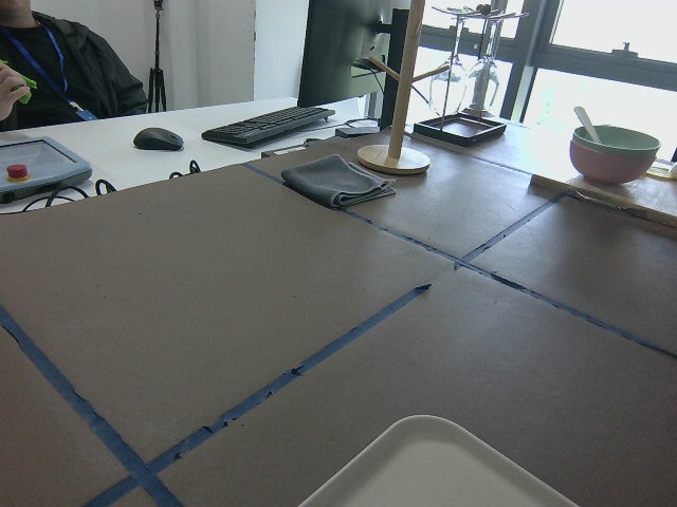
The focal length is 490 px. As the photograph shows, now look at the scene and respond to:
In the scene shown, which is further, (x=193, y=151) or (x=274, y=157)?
(x=193, y=151)

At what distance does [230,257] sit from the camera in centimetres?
52.0

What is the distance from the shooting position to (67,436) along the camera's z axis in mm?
308

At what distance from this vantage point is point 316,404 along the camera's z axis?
35.1 cm

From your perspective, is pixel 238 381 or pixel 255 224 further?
pixel 255 224

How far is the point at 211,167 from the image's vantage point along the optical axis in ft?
3.235

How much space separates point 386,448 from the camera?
1.041ft

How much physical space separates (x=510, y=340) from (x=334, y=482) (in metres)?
0.224

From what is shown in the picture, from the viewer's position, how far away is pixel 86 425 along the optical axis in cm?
31.7

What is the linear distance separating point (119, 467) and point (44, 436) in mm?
56

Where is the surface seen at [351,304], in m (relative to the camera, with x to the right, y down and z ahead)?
(0.012, 0.046, 0.465)

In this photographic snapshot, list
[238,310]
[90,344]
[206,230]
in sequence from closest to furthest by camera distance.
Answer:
[90,344] → [238,310] → [206,230]

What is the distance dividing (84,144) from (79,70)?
41.0cm

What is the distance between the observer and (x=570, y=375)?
40.4 centimetres

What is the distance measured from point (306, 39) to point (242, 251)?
54.7 cm

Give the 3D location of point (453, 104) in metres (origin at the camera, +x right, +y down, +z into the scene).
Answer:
(0.262, -0.351, 1.131)

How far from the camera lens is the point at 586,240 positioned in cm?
64.1

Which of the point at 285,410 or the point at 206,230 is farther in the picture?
the point at 206,230

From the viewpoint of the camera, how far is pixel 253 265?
0.509 meters

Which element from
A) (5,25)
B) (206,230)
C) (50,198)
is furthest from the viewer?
(5,25)

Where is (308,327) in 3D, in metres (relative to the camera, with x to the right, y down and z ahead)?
(-0.027, 0.062, 0.426)

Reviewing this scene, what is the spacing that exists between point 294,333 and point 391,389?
0.319 feet

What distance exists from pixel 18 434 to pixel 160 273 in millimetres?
201
